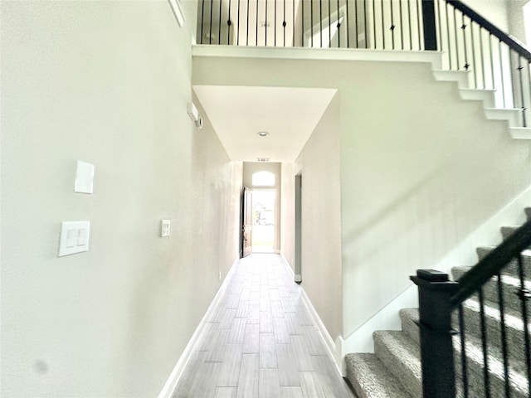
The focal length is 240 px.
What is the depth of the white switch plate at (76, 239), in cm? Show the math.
Opposite edges: (74, 221), (74, 254)
Actual span ≈ 11.9 cm
Span in the image = 254 − 221 = 33 px
Distance = focal length × actual span / span in the image = 240 × 11.9 / 33 = 86.5 cm
